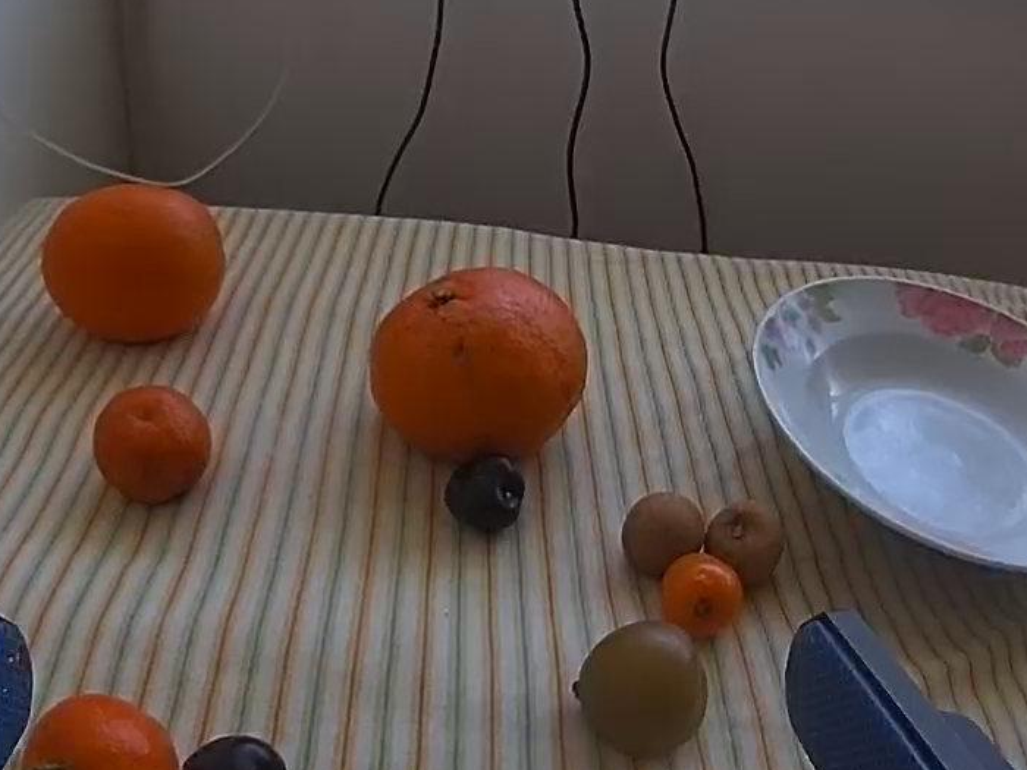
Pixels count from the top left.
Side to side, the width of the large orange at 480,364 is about 0.071 meters.
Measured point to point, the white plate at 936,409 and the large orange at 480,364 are 0.199 meters apart.
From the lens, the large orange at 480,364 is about 0.278 meters away.
